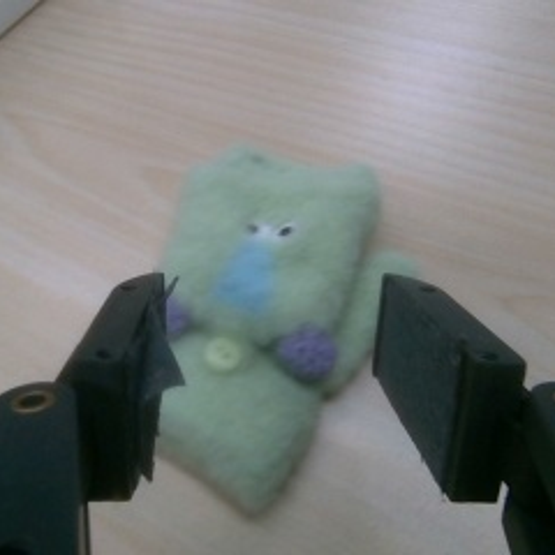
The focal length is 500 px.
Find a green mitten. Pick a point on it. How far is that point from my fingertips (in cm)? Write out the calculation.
Where the fingertips would meet: pixel (265, 306), depth ~ 11.2 cm
Green mitten: pixel (271, 304), depth ~ 15.0 cm
Ahead = object depth - fingertip depth = 15.0 - 11.2 = 3.8 cm
Right of the fingertips ~ 0.5 cm
Down from the fingertips ~ 0.1 cm
Distance = sqrt(ahead**2 + right**2 + down**2) = sqrt(3.8**2 + 0.5**2 + 0.1**2) = 3.8 cm
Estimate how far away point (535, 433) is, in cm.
6.4
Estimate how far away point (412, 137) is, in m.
0.206
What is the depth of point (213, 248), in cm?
16.0
